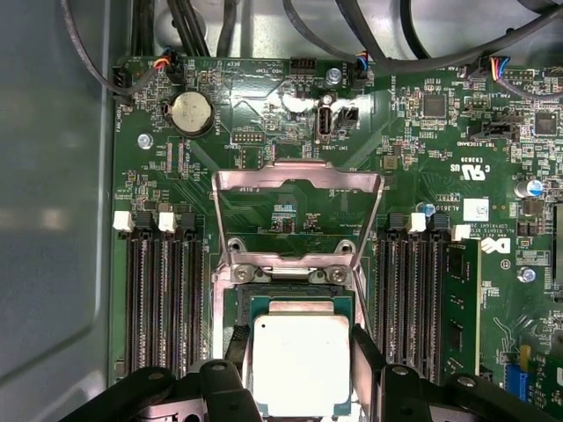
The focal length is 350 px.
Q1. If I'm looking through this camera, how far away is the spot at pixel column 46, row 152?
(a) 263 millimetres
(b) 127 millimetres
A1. (b) 127 millimetres

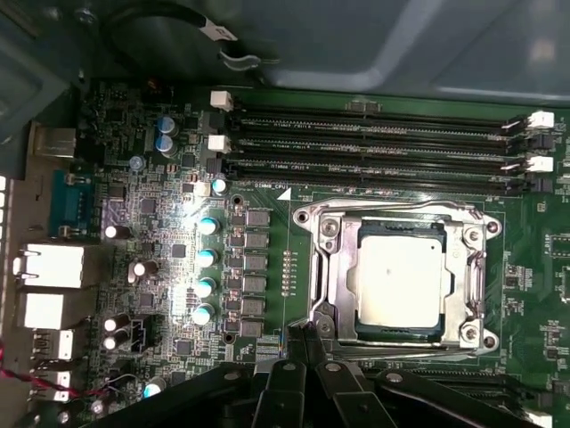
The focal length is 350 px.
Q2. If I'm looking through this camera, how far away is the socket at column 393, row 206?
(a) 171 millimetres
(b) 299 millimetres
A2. (a) 171 millimetres

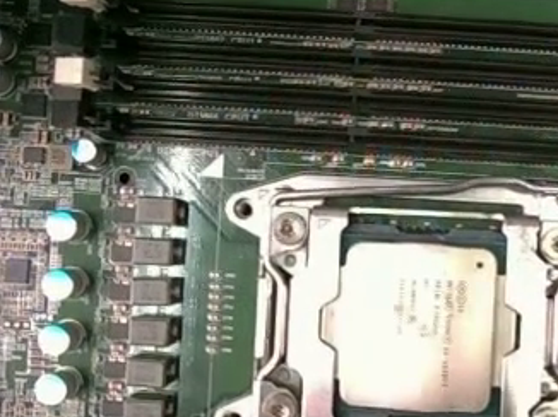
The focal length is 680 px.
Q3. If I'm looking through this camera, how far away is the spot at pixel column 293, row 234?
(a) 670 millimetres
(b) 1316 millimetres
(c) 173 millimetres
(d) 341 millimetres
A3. (c) 173 millimetres

